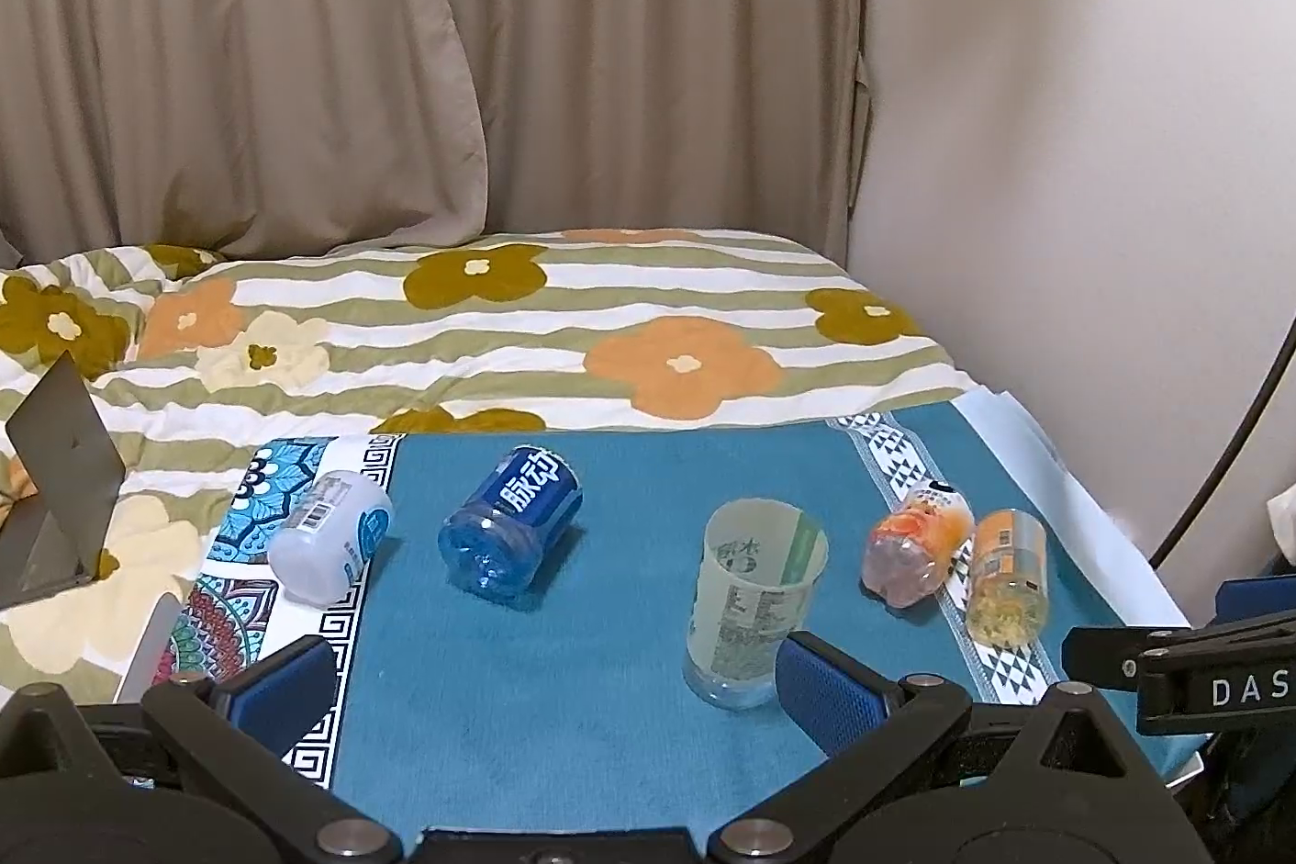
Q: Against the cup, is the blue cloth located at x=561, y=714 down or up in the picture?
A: down
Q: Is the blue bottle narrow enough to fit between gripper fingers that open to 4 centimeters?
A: No.
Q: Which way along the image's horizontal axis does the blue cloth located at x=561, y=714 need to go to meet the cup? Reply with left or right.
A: right
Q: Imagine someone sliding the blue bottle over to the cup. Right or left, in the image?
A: right
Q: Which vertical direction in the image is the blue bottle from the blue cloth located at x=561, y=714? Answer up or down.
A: up
